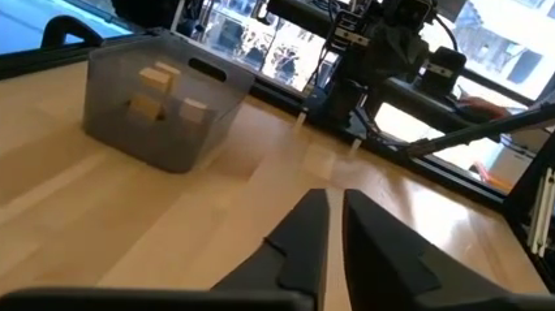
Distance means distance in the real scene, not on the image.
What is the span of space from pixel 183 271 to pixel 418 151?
534 mm

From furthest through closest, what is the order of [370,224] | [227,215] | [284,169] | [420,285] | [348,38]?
[348,38]
[284,169]
[227,215]
[370,224]
[420,285]

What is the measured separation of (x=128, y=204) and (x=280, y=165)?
23.5 cm

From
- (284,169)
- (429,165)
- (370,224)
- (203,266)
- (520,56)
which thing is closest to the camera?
(370,224)

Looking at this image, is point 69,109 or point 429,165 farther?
point 429,165

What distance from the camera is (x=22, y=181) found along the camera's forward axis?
1.235ft

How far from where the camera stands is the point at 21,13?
3.28 m

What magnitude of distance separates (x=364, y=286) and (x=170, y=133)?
0.39m

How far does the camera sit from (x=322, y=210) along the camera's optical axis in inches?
3.63

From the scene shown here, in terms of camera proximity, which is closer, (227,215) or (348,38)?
(227,215)

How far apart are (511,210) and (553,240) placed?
9.9 cm

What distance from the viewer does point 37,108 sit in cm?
47.1

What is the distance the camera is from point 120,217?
391 mm

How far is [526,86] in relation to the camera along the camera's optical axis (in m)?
3.50

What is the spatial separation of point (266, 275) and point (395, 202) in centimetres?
59.3

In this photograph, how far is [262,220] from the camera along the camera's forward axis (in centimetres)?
46.4

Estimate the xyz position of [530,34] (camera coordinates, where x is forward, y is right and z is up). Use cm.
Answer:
(335.9, 212.0, 101.2)

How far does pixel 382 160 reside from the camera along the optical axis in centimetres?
76.3

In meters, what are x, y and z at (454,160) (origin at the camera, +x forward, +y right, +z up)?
(0.834, 0.356, -0.010)

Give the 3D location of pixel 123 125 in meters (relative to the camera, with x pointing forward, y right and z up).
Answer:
(0.448, -0.162, 0.032)

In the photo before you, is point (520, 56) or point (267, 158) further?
point (520, 56)

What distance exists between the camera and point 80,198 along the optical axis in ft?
1.29

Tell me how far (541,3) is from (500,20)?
325 mm
